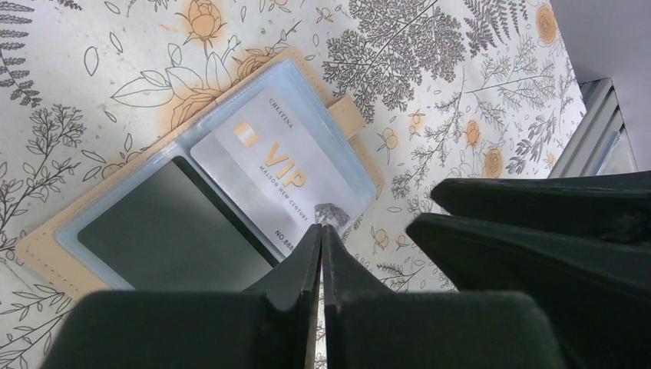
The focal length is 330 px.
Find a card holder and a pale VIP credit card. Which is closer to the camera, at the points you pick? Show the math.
Card holder: at (53, 251), depth: about 13.3 cm
Pale VIP credit card: at (261, 157), depth: about 17.0 cm
Compare the depths: 13.3 < 17.0
Closer: card holder
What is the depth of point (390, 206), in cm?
23.2
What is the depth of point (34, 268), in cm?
13.2
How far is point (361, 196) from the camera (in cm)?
20.5
